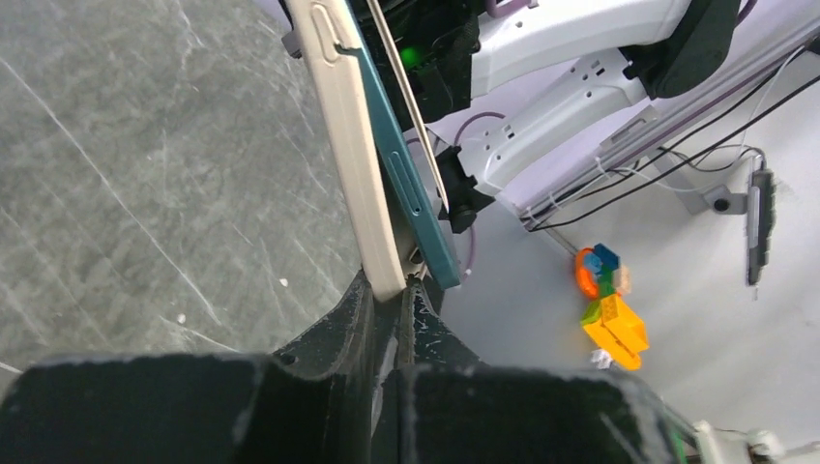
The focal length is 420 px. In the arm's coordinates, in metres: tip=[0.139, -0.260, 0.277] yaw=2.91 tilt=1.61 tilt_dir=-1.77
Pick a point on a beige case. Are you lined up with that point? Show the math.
Beige case: at (377, 242)
Spot straight below the gripper: (182, 446)
Offset right in the image ≈ -0.021 m (as if seen from straight overhead; perspective puts the point's pixel right of the landing spot)
Offset up in the image ≈ -0.007 m (as if seen from straight overhead; perspective puts the point's pixel above the landing spot)
Image right, in the arm's axes = (cos(yaw), sin(yaw)) = (cos(2.91), sin(2.91)) = (-0.973, 0.230)
Image up, in the arm's axes = (-sin(yaw), cos(yaw)) = (-0.230, -0.973)
Move = offset right × image right + offset up × image up = -0.021 × (-0.973, 0.230) + (-0.007) × (-0.230, -0.973) = (0.022, 0.002) m
New position = tip + move = (0.139, -0.260) + (0.022, 0.002) = (0.161, -0.258) m
Distance to move = √(0.022² + 0.002²) = 0.022 m
Lined up (within 0.02 m)? 0.022 ≥ 0.02, so no
